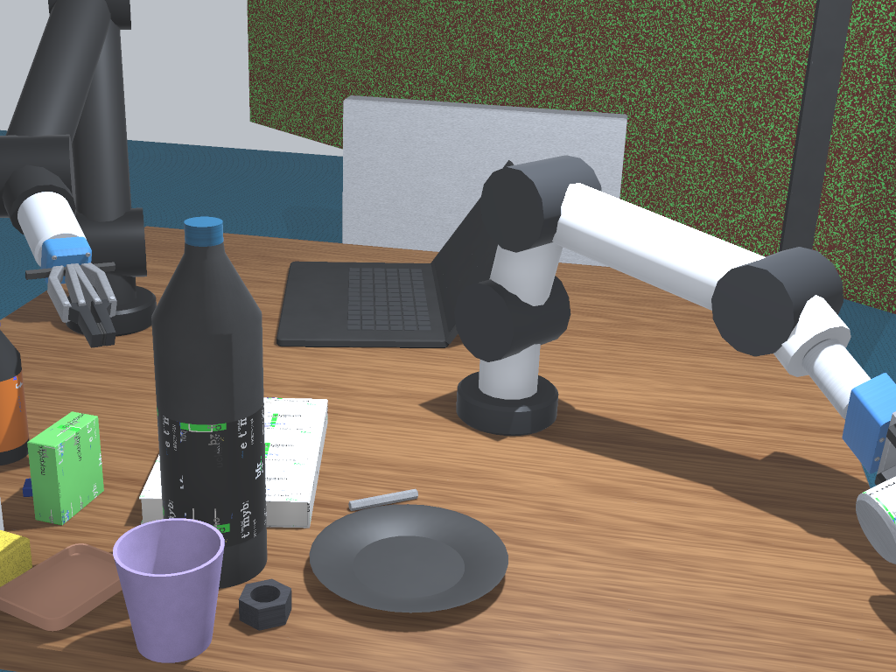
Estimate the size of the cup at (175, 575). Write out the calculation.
Physical span ~ 11.0 cm
Endpoints: (161, 519), (195, 656)
Span in the image = sqrt((195 - 161)**2 + (656 - 519)**2) = 141 px
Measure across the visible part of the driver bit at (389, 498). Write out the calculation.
Physical span ~ 7.0 cm
Endpoints: (349, 506), (417, 493)
Span in the image = sqrt((417 - 349)**2 + (506 - 493)**2) = 69 px
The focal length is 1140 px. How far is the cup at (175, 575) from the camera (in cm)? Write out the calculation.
Depth = focal length * physical span / span in the image = 1140 * 11.0 / 141 = 88.9 cm
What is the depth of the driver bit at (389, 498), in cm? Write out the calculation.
Depth = focal length * physical span / span in the image = 1140 * 7.0 / 69 = 115.7 cm
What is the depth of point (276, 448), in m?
1.159
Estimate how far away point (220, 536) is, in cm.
89.0
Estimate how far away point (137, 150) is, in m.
5.528
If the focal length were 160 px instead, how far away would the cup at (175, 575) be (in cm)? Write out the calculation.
Depth = focal length * physical span / span in the image = 160 * 11.0 / 141 = 12.5 cm
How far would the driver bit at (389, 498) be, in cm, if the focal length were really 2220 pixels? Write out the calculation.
Depth = focal length * physical span / span in the image = 2220 * 7.0 / 69 = 225.2 cm
